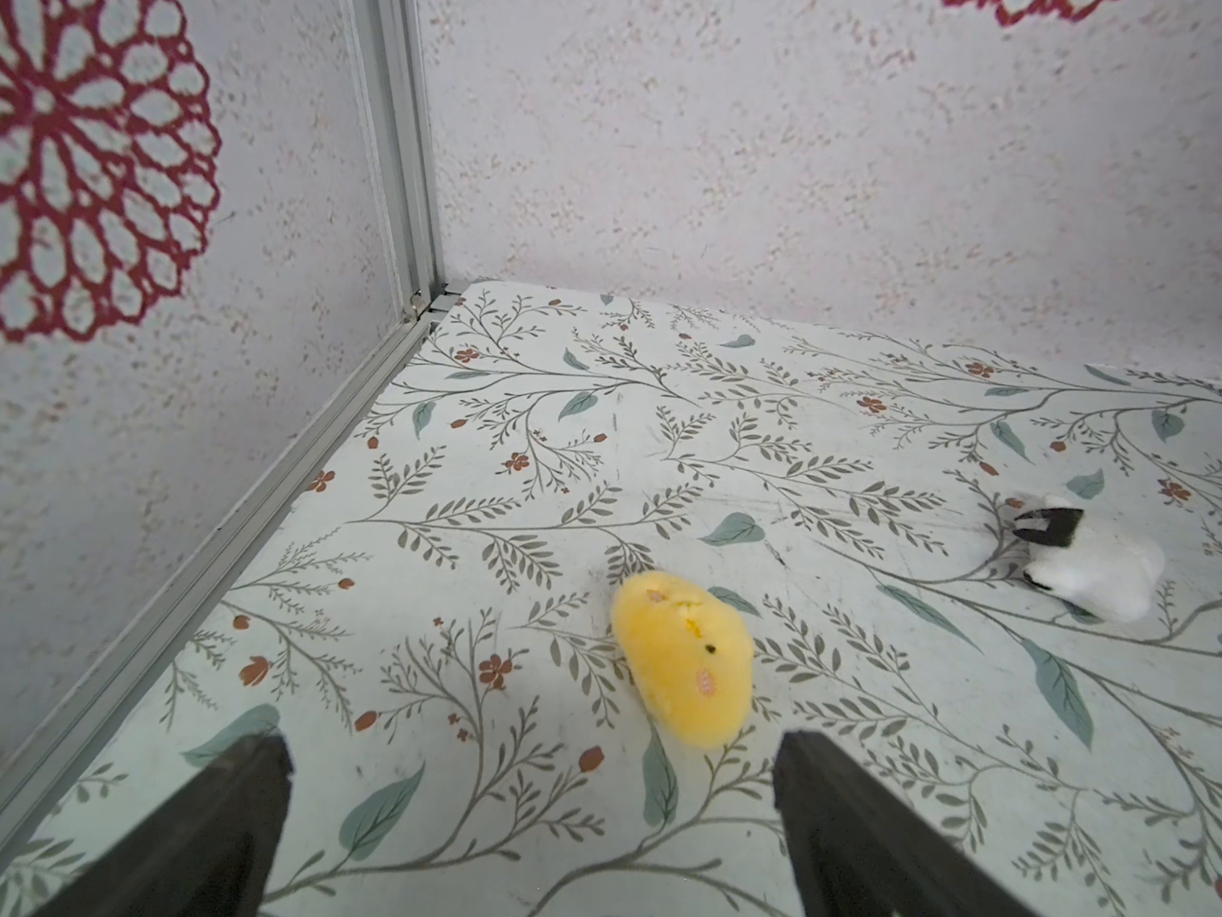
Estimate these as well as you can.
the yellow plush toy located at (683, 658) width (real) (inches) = 1.8
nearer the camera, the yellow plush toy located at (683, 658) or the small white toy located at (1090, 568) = yellow plush toy
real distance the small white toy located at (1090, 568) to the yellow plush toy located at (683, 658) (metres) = 0.178
